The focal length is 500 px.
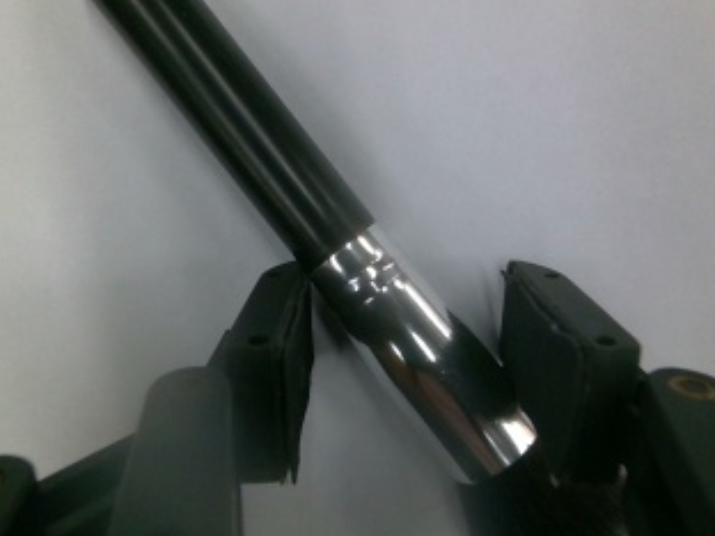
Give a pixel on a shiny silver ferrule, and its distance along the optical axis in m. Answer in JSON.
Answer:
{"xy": [406, 328], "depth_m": 0.093}

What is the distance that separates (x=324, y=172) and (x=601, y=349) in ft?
0.179

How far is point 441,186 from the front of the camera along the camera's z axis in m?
0.105

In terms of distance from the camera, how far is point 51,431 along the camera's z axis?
11.4 cm

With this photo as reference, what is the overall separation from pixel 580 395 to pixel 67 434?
4.31 inches

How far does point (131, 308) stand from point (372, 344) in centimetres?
5.5

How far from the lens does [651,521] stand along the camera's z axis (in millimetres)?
61

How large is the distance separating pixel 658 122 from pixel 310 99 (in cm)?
7.3

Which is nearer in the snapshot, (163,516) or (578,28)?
(163,516)

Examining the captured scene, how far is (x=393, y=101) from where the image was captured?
4.07 inches

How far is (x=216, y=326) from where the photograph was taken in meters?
0.110

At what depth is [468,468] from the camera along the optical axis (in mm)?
95

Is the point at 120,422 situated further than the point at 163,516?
Yes

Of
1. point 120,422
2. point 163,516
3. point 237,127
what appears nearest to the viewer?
point 163,516

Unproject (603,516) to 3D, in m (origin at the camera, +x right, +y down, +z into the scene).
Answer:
(0.041, 0.041, 0.082)

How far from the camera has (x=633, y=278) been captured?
0.349ft

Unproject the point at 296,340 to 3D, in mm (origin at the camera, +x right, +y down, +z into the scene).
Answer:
(-9, 11, 75)

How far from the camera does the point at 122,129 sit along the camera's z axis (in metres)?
0.105
